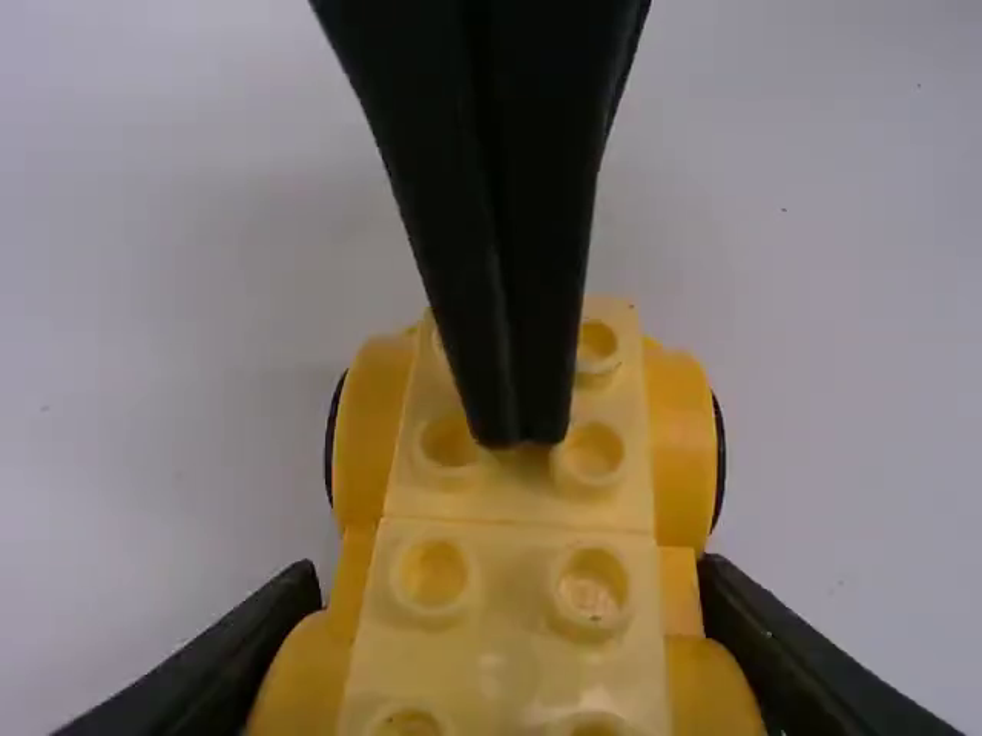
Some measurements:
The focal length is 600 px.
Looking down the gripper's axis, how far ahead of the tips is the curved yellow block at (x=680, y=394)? Approximately 9 millimeters.
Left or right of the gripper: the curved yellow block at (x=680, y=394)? It's right for the curved yellow block at (x=680, y=394).
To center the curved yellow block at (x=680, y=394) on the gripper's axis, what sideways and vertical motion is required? Move the gripper 26 millimeters right and 31 millimeters up.
